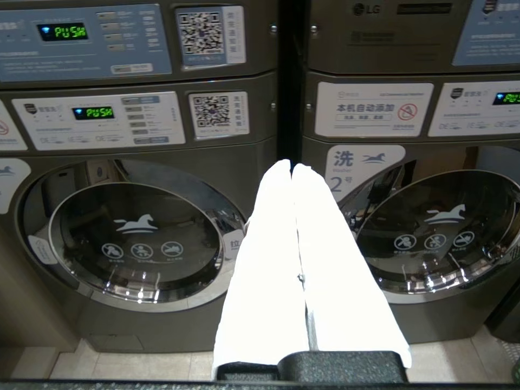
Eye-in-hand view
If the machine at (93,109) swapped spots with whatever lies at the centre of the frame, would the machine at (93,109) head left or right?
right

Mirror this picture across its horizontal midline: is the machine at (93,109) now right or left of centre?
left

